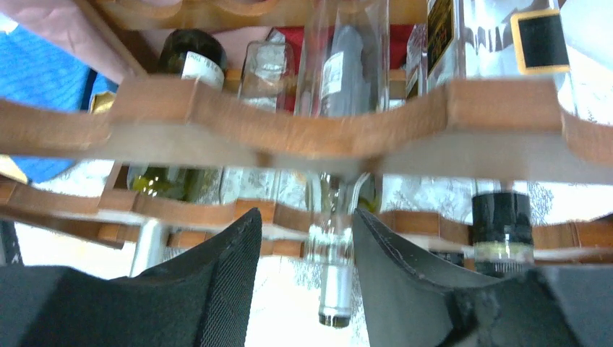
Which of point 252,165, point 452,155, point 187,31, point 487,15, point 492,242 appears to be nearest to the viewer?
point 452,155

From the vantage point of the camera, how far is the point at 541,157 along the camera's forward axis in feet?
0.286

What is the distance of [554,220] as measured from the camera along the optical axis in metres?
0.312

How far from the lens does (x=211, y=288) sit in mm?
74

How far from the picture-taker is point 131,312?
0.047m

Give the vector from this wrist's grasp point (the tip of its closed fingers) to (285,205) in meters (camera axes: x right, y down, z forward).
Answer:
(-0.014, 0.000, 0.047)

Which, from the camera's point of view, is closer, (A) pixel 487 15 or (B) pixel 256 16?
(A) pixel 487 15

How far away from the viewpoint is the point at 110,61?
0.357m

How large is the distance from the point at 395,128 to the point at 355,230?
0.066 m

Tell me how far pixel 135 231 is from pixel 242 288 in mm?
269

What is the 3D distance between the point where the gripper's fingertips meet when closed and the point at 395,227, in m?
0.058

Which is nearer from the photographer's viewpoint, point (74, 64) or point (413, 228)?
point (413, 228)

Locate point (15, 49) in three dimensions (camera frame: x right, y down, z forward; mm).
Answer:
(-380, -165, 401)

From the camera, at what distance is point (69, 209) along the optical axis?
0.761ft

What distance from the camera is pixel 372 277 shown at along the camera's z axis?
10.4 cm

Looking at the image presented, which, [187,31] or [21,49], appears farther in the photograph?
[21,49]

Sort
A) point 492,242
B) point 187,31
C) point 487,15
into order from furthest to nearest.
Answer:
point 187,31, point 487,15, point 492,242

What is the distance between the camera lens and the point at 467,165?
3.83 inches

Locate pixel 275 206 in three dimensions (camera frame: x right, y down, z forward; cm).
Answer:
(-2.1, 1.8, 19.1)

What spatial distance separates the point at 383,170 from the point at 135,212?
0.563 ft

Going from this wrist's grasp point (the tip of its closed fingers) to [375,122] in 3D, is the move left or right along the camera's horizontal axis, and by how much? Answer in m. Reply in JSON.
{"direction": "right", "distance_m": 0.021}

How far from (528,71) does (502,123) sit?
0.127m

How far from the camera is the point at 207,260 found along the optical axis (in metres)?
0.085

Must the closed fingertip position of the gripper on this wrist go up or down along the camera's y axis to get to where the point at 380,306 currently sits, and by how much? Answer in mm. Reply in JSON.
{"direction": "down", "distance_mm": 21}

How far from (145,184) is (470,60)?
293 mm

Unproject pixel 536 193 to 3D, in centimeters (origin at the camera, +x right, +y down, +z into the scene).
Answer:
(23.8, 1.7, 32.5)

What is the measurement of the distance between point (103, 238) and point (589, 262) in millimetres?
400
